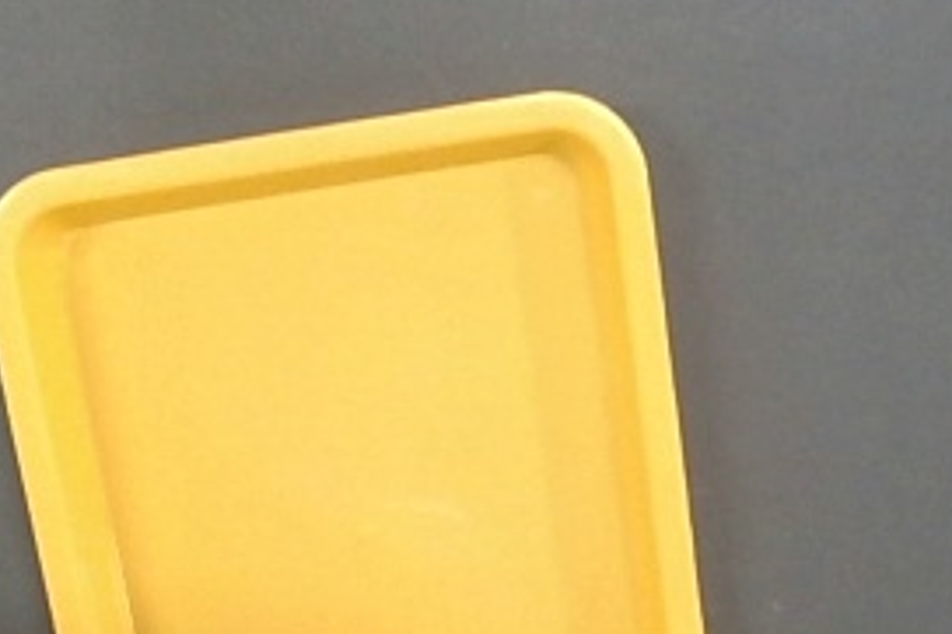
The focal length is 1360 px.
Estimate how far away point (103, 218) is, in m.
0.552
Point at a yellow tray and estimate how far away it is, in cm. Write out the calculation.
Location: (341, 373)
Edge pixels: (42, 568), (679, 473)
Apparent size = √((679 − 42)² + (568 − 473)²) = 644 px
Physical size ≈ 26.2 cm
Depth = focal length × physical size ÷ apparent size = 1360 × 26.2 ÷ 644 = 55.3 cm
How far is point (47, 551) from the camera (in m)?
0.554
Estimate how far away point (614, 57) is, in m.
0.544
